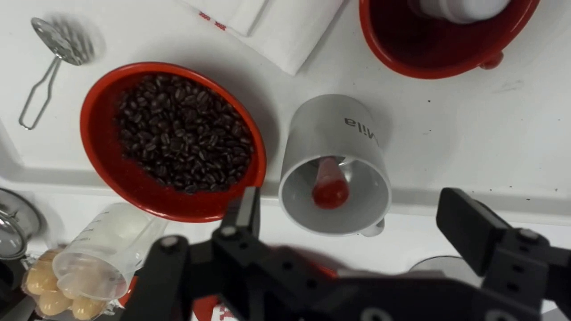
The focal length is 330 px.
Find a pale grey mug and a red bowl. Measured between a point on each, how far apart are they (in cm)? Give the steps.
Pale grey mug: pixel (330, 122), depth ≈ 25.1 cm
Red bowl: pixel (100, 134), depth ≈ 29.7 cm
Gap in the image plane ≈ 20.3 cm
Depth gap = 29.7 − 25.1 = 4.6 cm
Distance = √(gap in the image plane² + depth gap²) = √(20.3² + 4.6²) = 20.8 cm
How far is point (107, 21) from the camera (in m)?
0.281
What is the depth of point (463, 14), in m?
0.184
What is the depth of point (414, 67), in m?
0.199
